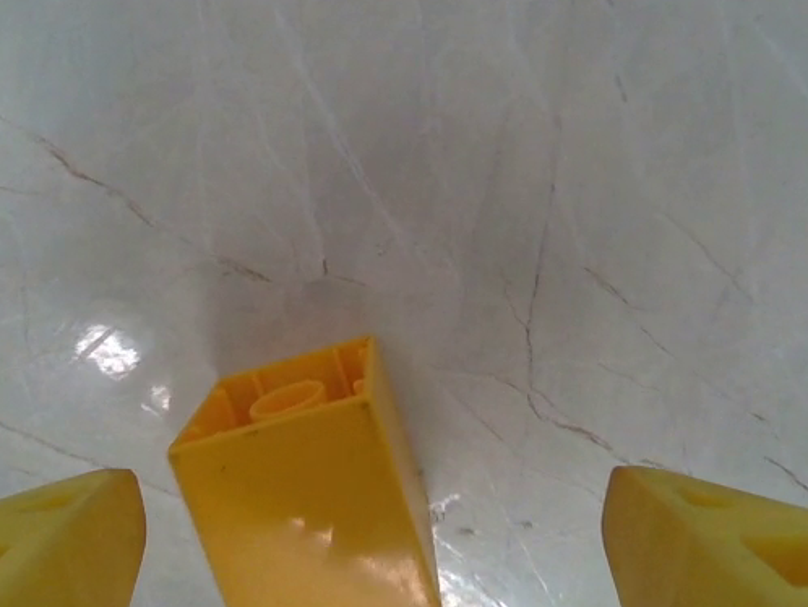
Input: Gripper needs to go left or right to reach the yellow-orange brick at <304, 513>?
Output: left
